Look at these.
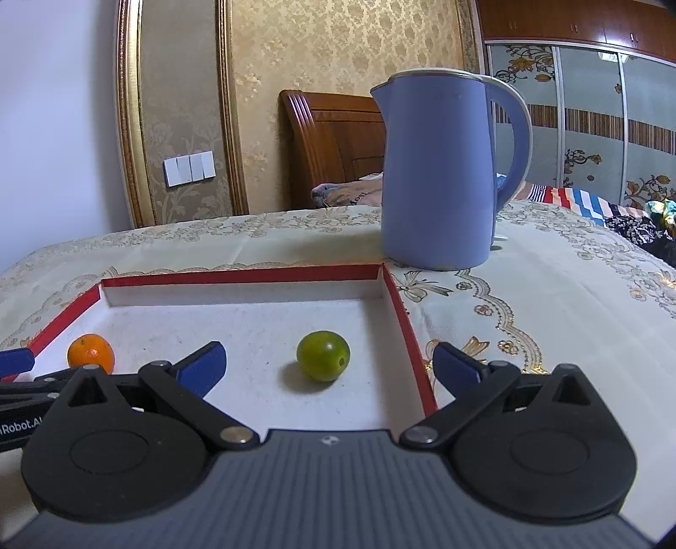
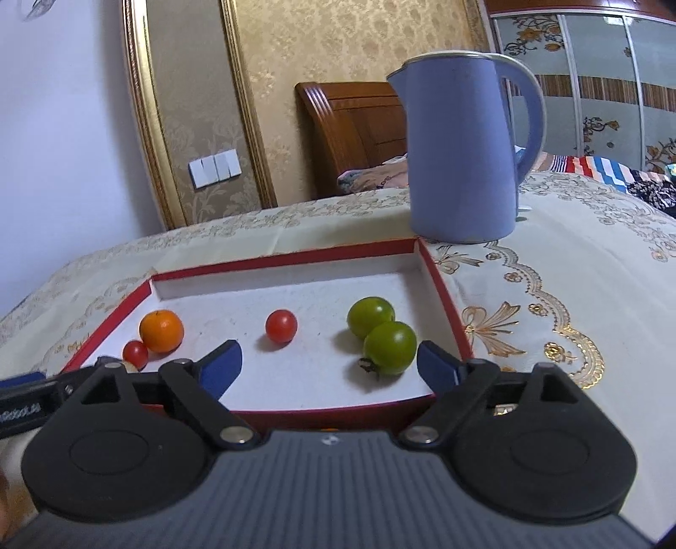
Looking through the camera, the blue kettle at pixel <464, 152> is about 318 mm away.
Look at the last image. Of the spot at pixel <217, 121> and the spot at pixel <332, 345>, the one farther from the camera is the spot at pixel <217, 121>.
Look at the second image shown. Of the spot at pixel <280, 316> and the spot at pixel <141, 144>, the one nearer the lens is the spot at pixel <280, 316>.
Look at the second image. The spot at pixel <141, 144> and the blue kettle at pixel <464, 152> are 904 mm apart.
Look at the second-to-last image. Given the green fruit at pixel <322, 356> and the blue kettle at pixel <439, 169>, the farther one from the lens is the blue kettle.
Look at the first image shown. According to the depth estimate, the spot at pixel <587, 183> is 2351 mm from the camera.
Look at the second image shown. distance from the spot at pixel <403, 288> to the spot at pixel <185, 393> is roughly 239 mm
